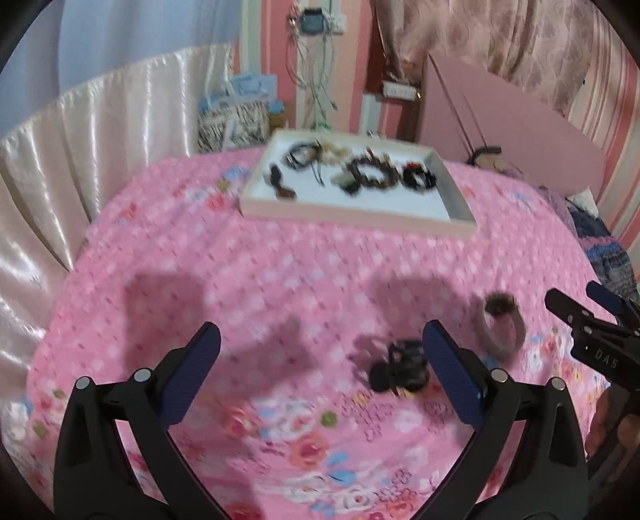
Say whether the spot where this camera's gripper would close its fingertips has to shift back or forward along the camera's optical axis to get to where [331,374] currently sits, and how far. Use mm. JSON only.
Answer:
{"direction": "forward", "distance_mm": 66}

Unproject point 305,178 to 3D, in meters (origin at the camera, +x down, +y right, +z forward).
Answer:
(-0.125, -0.024, 0.389)

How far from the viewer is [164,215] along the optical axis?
30.6 centimetres

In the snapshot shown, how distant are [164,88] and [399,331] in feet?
2.018

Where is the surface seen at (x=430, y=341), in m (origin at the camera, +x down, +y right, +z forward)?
(0.039, 0.050, 0.099)

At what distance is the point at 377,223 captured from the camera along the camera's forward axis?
30.9cm

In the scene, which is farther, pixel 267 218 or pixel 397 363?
pixel 267 218

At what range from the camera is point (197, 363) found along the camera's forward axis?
8.3cm

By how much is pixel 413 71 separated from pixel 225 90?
32.20 inches

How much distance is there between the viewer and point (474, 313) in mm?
239

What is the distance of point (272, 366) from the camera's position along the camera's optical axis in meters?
0.198

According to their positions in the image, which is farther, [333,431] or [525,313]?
[525,313]

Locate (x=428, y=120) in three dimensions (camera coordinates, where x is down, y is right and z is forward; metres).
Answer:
(-0.561, 0.455, 0.850)

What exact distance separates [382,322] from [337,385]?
7.7 centimetres

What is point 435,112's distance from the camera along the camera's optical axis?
826 mm

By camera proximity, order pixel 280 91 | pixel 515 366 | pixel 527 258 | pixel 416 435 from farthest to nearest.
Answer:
pixel 280 91, pixel 527 258, pixel 515 366, pixel 416 435

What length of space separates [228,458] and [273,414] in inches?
2.27

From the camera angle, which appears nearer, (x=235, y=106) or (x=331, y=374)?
(x=331, y=374)

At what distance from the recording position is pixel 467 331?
8.85 inches

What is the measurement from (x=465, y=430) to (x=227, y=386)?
219mm

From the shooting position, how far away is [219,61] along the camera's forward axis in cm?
72.3

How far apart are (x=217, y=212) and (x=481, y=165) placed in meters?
1.111

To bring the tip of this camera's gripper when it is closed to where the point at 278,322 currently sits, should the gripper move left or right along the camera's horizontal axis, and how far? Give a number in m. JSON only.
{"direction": "left", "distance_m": 0.039}

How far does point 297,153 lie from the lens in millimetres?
417

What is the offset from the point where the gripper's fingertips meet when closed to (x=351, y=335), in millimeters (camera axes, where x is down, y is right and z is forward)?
(41, 30, 92)

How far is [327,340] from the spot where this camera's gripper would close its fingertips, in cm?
9.8

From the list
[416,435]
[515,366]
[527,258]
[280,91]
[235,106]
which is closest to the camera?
[416,435]
